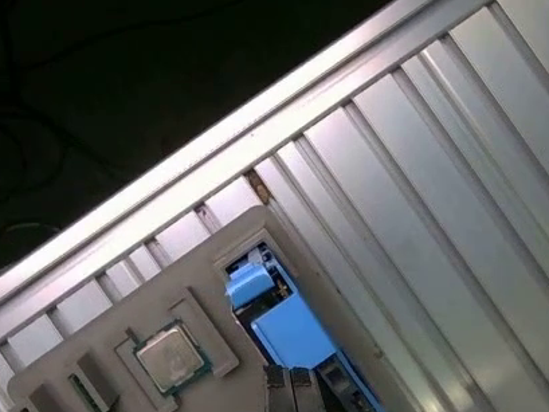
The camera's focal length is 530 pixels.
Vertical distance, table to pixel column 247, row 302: 16 cm
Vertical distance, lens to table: 35 cm
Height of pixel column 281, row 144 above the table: 0 cm
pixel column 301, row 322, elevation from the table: 16 cm
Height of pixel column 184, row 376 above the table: 2 cm
